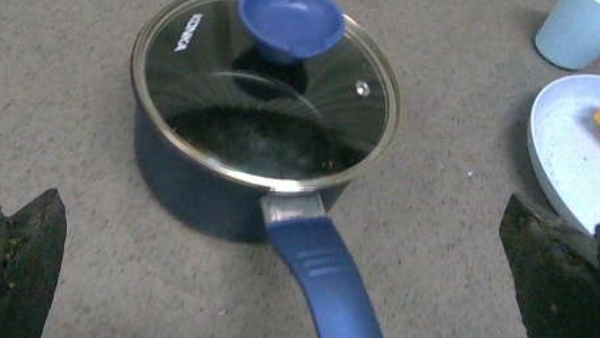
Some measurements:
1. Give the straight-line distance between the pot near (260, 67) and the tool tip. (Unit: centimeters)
22.9 centimeters
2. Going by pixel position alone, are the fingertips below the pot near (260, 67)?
yes
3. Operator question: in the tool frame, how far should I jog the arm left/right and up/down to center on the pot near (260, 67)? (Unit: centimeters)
right: 0.8 centimeters, down: 7.0 centimeters
